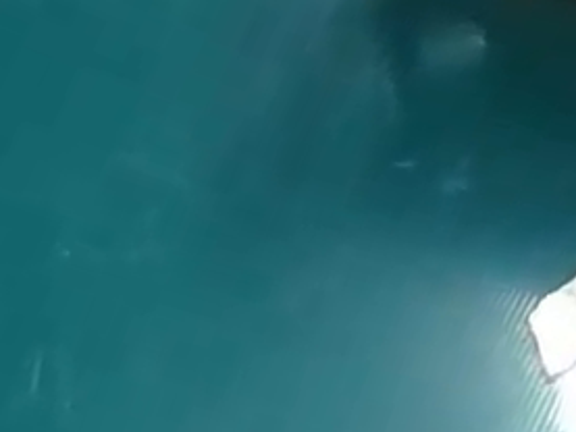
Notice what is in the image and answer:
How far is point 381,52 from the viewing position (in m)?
0.41

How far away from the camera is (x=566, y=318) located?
316 millimetres

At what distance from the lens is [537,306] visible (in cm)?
32.0

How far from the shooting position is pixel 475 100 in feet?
1.28

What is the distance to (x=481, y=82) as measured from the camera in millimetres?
397

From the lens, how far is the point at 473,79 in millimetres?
399

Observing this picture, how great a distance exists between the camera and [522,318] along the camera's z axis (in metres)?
0.32

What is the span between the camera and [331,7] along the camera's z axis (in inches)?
16.17

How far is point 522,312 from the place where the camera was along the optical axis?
0.32 m
